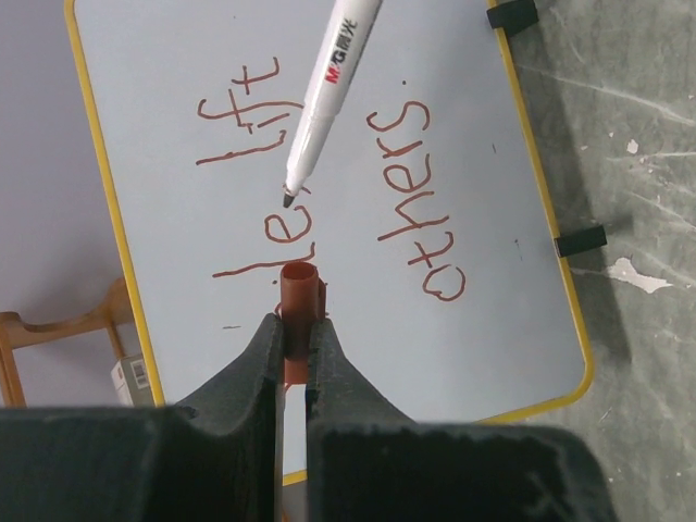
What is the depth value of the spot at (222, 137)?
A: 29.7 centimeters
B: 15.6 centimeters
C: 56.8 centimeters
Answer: A
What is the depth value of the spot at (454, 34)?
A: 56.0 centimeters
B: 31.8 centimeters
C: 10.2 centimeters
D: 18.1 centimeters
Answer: B
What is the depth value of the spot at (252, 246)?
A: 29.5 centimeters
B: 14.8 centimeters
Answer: A
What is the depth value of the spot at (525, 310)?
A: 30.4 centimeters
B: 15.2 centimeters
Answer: A
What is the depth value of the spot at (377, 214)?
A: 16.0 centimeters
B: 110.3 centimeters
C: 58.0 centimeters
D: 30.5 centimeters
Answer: D
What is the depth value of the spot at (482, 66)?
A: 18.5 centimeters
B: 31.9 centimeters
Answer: B
